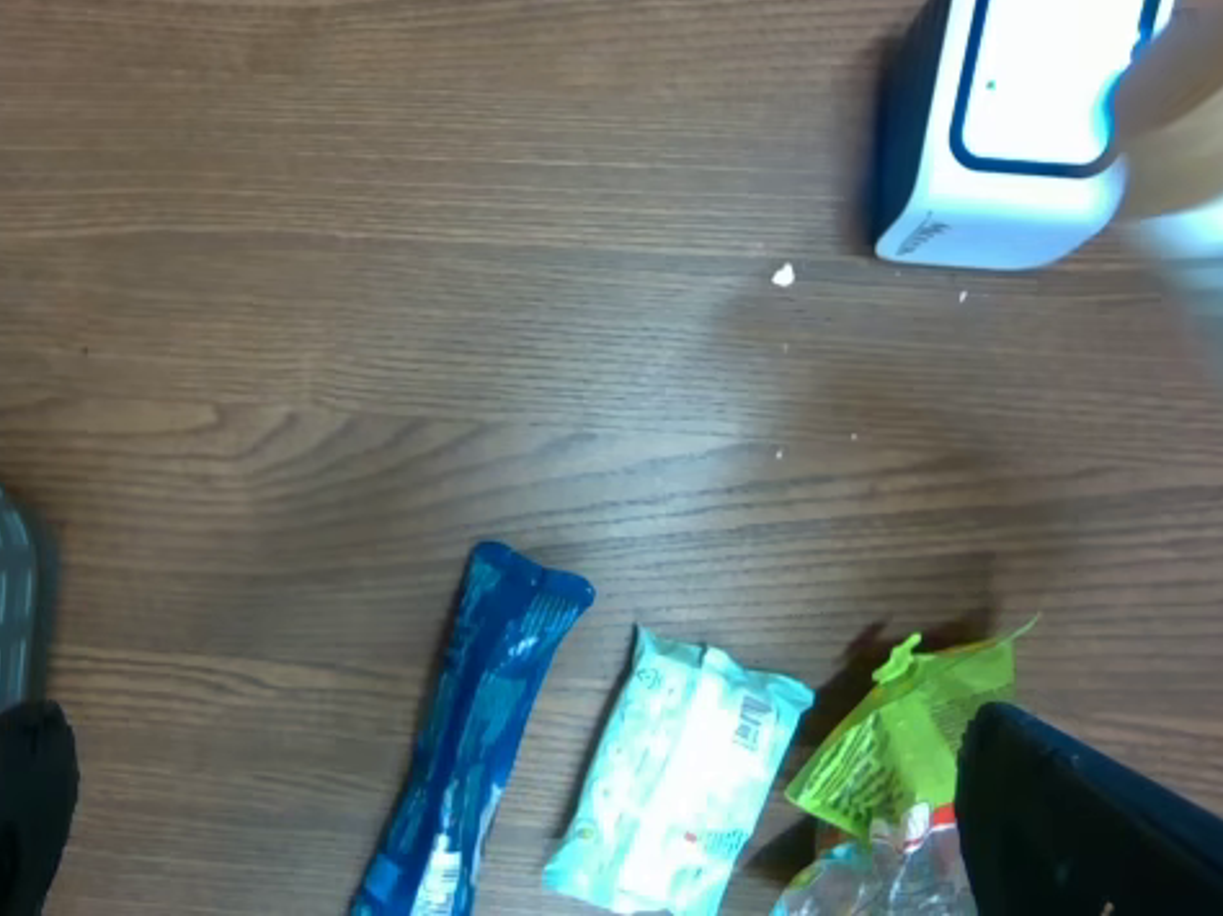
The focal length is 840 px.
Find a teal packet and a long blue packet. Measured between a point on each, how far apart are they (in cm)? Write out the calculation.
Teal packet: at (703, 721), depth ≈ 37.3 cm
Long blue packet: at (527, 602), depth ≈ 37.7 cm
Difference in the image plane ≈ 9.4 cm
Depth difference = 37.7 - 37.3 = 0.4 cm
Straight-line distance = √(difference in the image plane² + depth difference²) = √(9.4² + 0.4²) = 9.4 cm
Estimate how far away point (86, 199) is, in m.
0.426
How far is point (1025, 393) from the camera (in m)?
0.410
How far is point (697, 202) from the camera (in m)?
0.420
